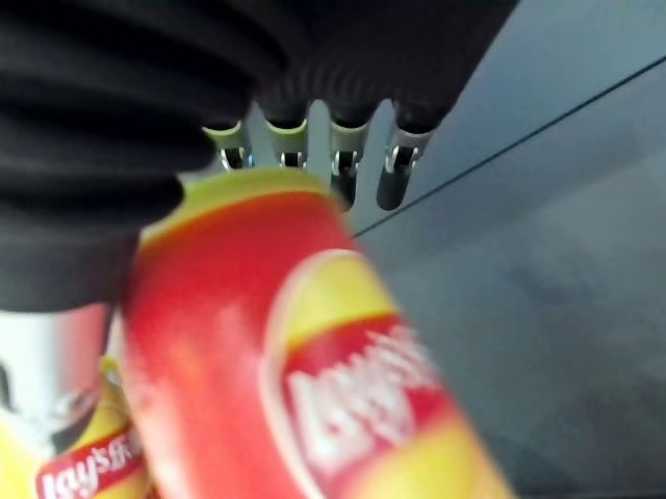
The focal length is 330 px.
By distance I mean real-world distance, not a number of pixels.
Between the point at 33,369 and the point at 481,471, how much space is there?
3.80 inches

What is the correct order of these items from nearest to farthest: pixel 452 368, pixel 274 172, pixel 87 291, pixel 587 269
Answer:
pixel 87 291 → pixel 274 172 → pixel 587 269 → pixel 452 368

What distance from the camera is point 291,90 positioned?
7.3cm

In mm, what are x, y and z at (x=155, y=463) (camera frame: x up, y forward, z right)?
(-42, 69, -34)

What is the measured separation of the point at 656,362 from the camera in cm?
16.8

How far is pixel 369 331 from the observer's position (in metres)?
0.073

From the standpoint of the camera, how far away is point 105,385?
6.12 inches

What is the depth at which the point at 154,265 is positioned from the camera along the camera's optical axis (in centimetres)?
7.3

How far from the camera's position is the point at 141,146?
5.0 cm

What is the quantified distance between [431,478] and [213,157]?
0.075 m

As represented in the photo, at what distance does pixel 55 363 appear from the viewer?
0.220ft

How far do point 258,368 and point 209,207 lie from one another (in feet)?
0.126

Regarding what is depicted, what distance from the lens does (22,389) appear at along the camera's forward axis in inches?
2.70

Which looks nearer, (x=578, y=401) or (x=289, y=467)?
(x=289, y=467)

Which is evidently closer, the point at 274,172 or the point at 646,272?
the point at 274,172

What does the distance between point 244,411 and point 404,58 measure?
7.7 cm

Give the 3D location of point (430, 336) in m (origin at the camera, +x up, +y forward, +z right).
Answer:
(-0.051, 0.236, 0.081)

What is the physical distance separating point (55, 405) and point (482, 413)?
0.780 feet

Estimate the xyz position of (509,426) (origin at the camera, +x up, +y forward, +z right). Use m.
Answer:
(-0.106, 0.215, 0.126)

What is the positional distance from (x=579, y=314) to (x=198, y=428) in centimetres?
20.6

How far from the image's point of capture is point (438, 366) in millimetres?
236

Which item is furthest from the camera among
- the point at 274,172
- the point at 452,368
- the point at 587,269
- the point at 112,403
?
the point at 452,368

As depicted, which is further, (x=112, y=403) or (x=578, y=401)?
(x=578, y=401)
